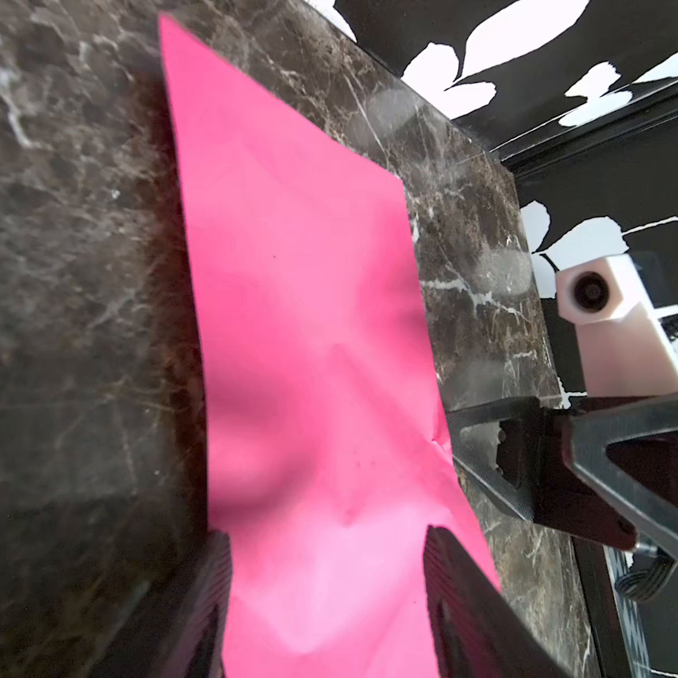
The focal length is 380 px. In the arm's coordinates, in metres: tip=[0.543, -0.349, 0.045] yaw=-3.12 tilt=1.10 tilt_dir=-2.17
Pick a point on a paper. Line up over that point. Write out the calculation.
Paper: at (333, 483)
Going straight down, the gripper lands at: (268, 536)
Offset right in the image ≈ 0.026 m
Offset up in the image ≈ 0.012 m
Image right, in the arm's axes = (cos(yaw), sin(yaw)) = (cos(-3.12), sin(-3.12)) = (-1.000, -0.022)
Image up, in the arm's axes = (-sin(yaw), cos(yaw)) = (0.022, -1.000)
Move = offset right · image right + offset up · image up = 0.026 · (-1.000, -0.022) + 0.012 · (0.022, -1.000) = (-0.026, -0.013) m
Target = tip + move = (0.543, -0.349) + (-0.026, -0.013) = (0.517, -0.362) m
Length of the move = √((-0.026)² + (-0.013)²) = 0.029 m
Lined up already (within 0.02 m)? 0.029 ≥ 0.02, so no
